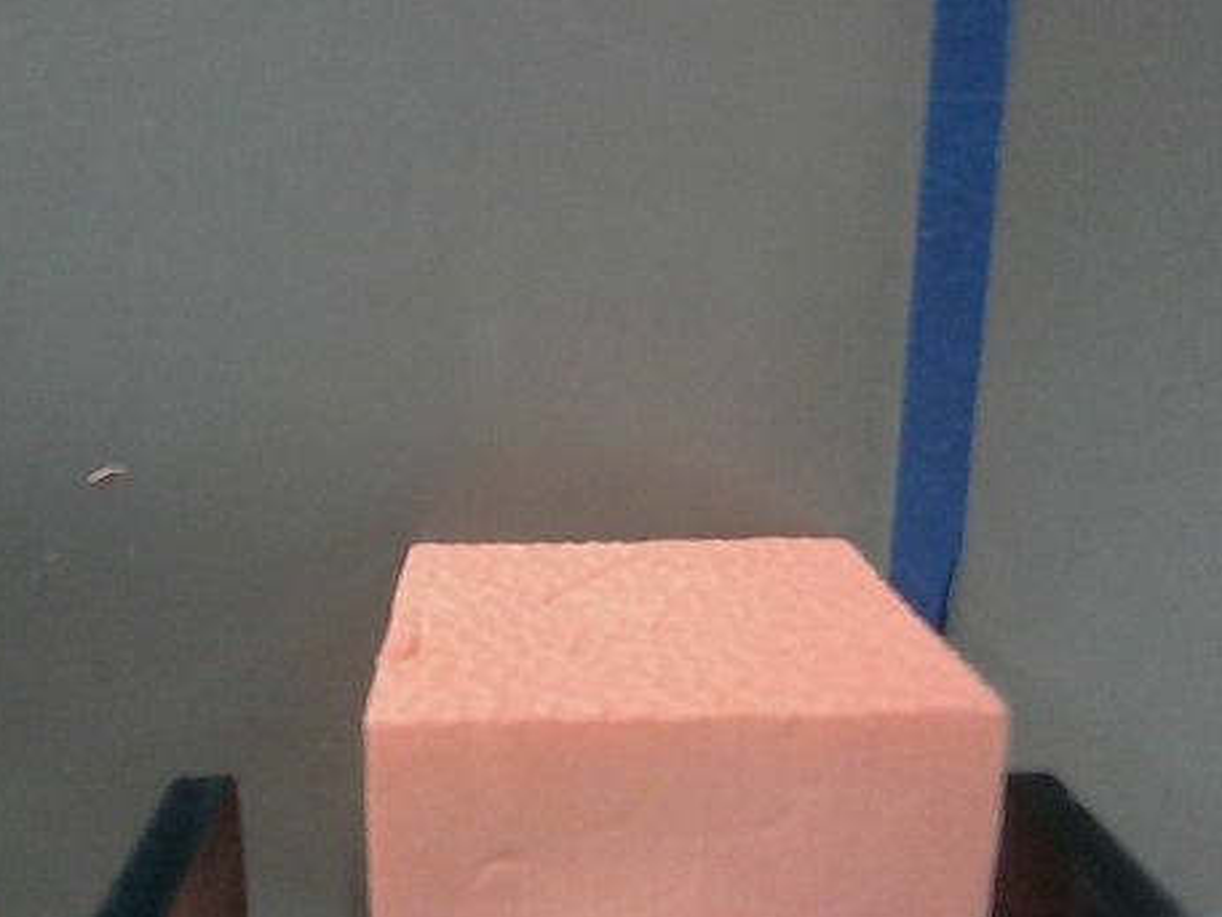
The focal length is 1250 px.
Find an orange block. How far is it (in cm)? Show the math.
Pixel: (685, 779)
Opposite edges: (370, 846), (993, 846)
Size in pixels = 993 - 370 = 623 px
Actual size ≈ 5.8 cm
Depth = focal length × actual size / size in pixels = 1250 × 5.8 / 623 = 11.6 cm
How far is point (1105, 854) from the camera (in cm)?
12.4
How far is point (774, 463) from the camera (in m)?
0.169
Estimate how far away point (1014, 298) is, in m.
0.164
